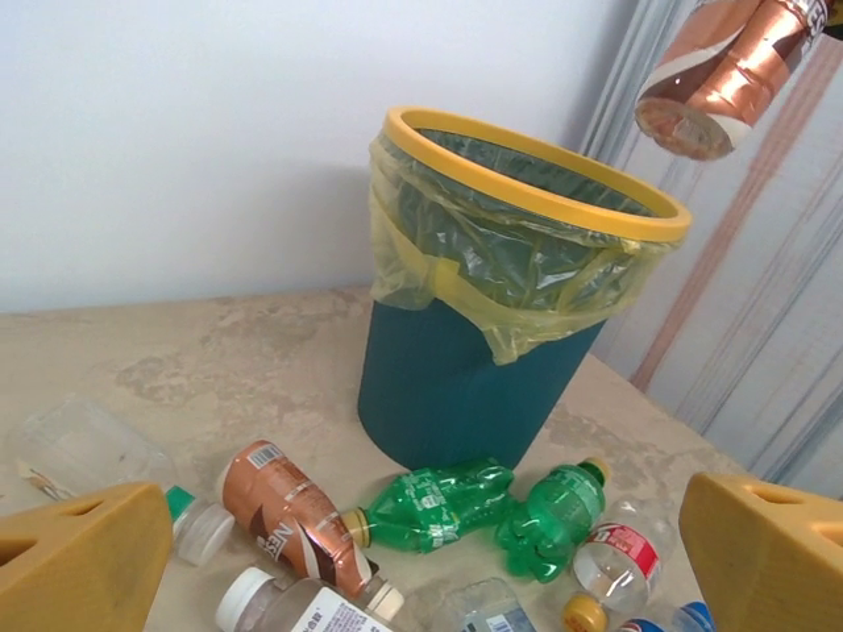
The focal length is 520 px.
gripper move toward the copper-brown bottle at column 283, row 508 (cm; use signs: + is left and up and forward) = 9.8, -21.8, 20.1
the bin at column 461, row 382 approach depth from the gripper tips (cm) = 30.1
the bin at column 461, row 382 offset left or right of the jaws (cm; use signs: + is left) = -3.6
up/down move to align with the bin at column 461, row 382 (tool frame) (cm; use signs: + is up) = -17.5
